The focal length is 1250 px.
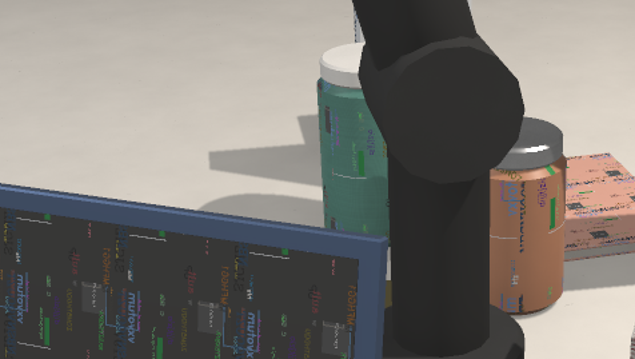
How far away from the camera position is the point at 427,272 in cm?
70.4

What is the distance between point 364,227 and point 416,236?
9.09 inches

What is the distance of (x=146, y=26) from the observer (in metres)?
1.54

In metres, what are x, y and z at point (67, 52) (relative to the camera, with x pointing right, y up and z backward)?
(-0.283, 0.144, -1.450)

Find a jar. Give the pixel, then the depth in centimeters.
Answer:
(528, 220), 80.0 centimeters

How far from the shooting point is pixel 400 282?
0.72 m

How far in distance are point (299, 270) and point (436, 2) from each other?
0.20 meters

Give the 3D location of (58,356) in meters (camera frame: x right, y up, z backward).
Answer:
(-0.114, -0.078, -0.559)

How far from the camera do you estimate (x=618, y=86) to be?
1.25 m

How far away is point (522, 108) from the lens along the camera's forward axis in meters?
0.66

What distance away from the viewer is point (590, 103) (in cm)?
121.2

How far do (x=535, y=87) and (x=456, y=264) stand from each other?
1.961 feet

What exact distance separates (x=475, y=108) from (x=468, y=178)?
0.04 meters

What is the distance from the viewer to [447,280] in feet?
2.31

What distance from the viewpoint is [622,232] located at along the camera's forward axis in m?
0.92
